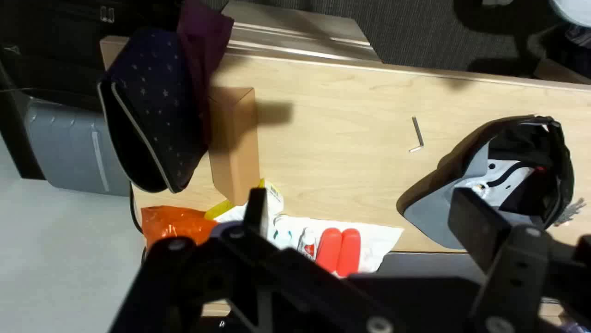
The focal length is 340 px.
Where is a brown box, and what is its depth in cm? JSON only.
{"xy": [232, 107], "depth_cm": 41.5}
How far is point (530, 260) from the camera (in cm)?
9.4
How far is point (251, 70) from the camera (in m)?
0.441
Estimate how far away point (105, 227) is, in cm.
121.2
